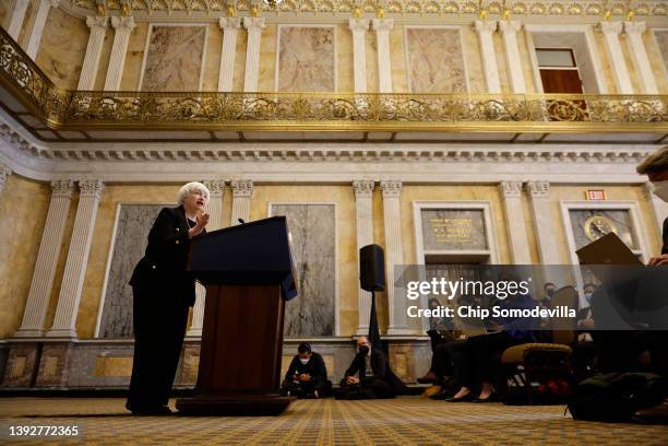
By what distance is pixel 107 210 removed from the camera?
30.6ft

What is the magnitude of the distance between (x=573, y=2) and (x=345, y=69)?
22.8 feet

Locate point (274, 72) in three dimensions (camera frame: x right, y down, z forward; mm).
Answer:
(-1576, -3975, 10734)

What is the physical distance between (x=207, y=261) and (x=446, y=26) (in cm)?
1137

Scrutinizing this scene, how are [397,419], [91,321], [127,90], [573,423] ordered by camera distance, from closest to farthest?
[573,423]
[397,419]
[91,321]
[127,90]

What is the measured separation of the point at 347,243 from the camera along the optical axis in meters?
9.25

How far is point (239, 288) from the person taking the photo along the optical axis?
9.16ft

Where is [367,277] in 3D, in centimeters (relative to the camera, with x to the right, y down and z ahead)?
(60, 98, 733)

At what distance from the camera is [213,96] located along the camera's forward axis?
9.84 meters

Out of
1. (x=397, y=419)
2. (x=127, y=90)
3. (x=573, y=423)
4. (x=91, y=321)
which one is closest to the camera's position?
(x=573, y=423)

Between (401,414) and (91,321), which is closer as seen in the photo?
(401,414)

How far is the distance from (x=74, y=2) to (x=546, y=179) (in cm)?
1305

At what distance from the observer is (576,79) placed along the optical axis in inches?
461

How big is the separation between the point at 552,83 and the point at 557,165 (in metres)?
3.30

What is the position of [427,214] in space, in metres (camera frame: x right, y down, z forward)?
(2.21, -0.19, 9.59)

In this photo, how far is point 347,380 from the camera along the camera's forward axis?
6145 millimetres

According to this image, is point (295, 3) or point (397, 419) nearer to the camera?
point (397, 419)

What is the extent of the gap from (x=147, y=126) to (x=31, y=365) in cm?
541

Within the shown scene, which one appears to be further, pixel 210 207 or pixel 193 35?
pixel 193 35

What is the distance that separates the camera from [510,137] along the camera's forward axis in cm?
966

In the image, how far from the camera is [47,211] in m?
9.19

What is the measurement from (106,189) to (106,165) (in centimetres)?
56

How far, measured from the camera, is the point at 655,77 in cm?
1081
